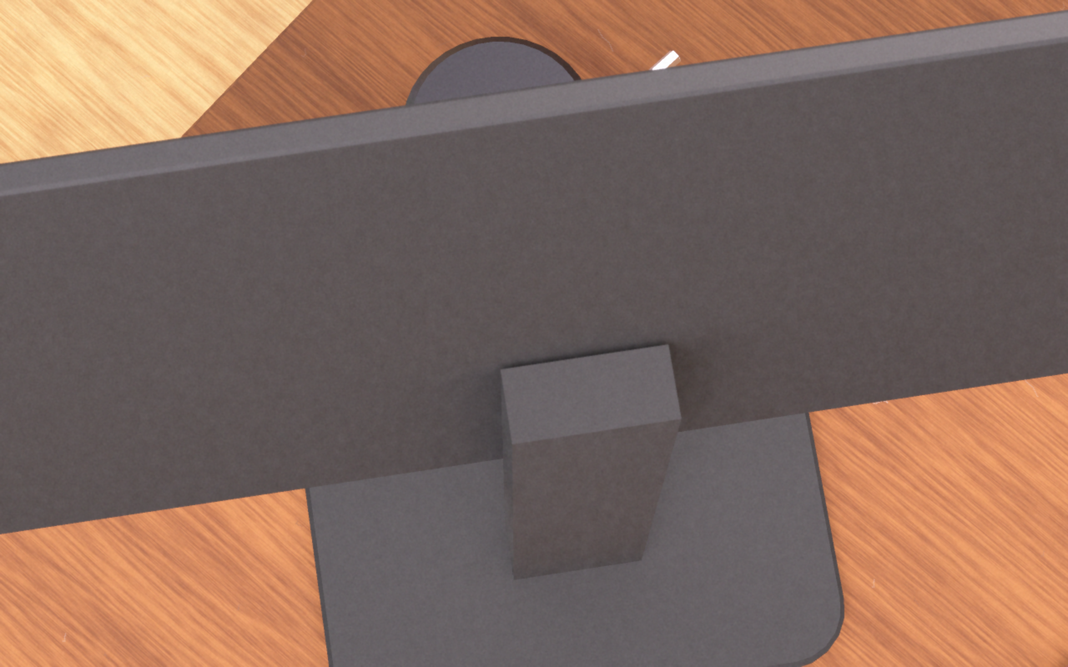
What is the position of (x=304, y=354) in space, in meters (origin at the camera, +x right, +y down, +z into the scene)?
(-0.070, 0.006, 0.758)

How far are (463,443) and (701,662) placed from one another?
0.198 meters

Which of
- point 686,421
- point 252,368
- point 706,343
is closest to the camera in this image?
point 252,368

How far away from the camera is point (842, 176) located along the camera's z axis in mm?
667

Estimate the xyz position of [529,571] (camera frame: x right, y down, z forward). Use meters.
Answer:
(-0.002, 0.100, 1.047)

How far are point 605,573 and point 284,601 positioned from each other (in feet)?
0.451

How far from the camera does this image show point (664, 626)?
105.7 cm

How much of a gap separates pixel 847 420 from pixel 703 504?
0.076m

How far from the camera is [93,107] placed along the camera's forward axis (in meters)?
2.049

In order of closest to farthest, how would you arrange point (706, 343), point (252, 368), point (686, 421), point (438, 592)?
point (252, 368)
point (706, 343)
point (686, 421)
point (438, 592)

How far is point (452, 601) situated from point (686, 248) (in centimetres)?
38.3

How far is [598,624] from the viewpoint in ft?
3.469

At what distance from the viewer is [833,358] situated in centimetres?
87.3

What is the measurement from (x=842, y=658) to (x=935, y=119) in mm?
473

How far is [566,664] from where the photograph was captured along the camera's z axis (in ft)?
3.454

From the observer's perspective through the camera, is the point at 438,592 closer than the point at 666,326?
No

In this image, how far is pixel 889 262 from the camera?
76.0 cm

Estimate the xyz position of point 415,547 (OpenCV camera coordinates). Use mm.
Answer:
(-51, 91, 1065)

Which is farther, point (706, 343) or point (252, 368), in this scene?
point (706, 343)

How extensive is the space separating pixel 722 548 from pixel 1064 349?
0.207 metres

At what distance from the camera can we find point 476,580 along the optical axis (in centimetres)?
106.2

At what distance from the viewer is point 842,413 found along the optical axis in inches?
42.98

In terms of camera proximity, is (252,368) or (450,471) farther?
(450,471)
